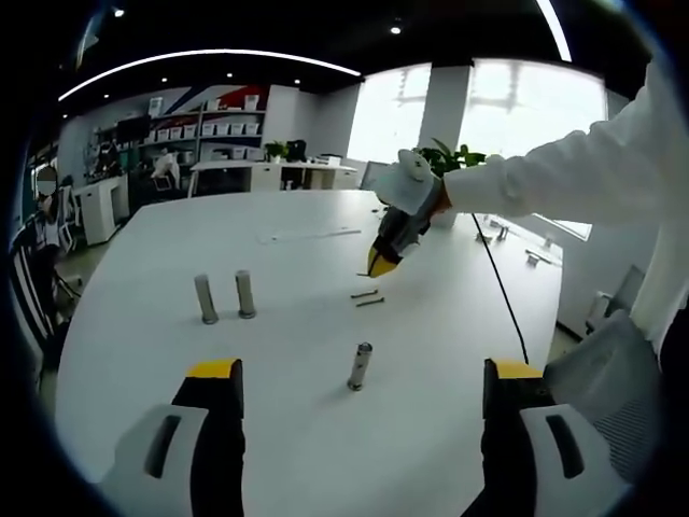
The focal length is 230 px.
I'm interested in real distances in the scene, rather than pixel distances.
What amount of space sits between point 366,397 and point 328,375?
48mm

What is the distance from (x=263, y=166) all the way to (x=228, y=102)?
2.965m

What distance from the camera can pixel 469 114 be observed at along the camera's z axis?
6.854 ft

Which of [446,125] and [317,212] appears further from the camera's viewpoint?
[446,125]

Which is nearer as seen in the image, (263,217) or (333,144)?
(263,217)

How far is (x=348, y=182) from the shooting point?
3.260 meters

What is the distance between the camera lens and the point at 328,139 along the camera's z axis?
4.441 m

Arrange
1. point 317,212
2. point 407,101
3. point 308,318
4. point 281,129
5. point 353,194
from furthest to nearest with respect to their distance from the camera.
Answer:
point 281,129
point 407,101
point 353,194
point 317,212
point 308,318

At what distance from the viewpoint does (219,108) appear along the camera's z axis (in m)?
3.281

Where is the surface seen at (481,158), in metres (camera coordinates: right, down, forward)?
(0.464, -0.396, 0.711)

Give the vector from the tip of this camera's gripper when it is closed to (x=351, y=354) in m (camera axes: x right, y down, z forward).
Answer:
(-0.013, 0.052, 0.144)

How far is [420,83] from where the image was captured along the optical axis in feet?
8.289

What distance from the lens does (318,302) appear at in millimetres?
340

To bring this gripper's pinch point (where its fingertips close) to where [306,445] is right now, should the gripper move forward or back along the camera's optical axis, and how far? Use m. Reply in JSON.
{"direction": "forward", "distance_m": 0.033}

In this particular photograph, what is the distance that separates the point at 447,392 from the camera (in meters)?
0.221

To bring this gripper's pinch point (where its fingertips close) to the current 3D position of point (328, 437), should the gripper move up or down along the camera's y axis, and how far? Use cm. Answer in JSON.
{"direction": "down", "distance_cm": 10.0}

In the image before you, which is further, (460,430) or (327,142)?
(327,142)

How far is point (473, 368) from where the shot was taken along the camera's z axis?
10.10 inches

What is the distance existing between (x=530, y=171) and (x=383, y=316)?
292 millimetres

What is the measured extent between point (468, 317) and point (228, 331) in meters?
0.378

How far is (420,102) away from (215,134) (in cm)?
393.6

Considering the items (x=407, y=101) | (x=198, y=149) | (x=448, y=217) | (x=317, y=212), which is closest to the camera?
(x=317, y=212)

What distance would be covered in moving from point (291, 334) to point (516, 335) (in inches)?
14.82

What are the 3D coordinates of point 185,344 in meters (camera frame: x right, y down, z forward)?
(-0.214, 0.100, 0.207)

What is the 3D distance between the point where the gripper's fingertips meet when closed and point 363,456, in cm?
11.7

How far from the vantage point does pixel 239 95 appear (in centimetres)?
347.2

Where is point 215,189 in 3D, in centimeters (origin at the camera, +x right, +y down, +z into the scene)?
(-253.4, -130.5, 328.5)
